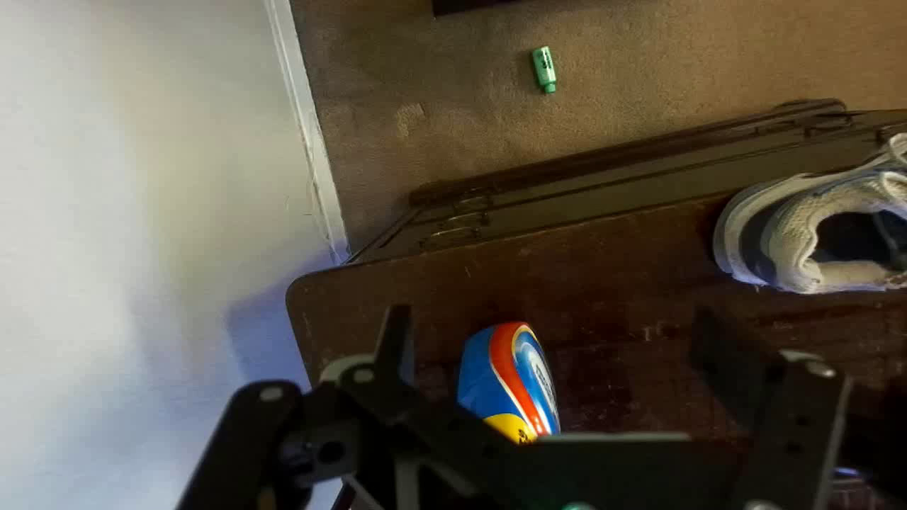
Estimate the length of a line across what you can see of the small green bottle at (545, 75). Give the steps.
True size ~ 9.9 cm
Edges: (539, 48), (550, 93)
Size in the image = sqrt((550 - 539)**2 + (93 - 48)**2) = 46 px
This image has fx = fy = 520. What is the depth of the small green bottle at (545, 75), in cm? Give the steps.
Depth = focal length * true size / size in the image = 520 * 9.9 / 46 = 111.9 cm
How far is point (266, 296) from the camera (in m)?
0.94
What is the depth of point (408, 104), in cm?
122.3
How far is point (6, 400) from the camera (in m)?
0.48
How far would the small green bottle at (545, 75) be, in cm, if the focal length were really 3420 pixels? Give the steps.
Depth = focal length * true size / size in the image = 3420 * 9.9 / 46 = 736.0 cm
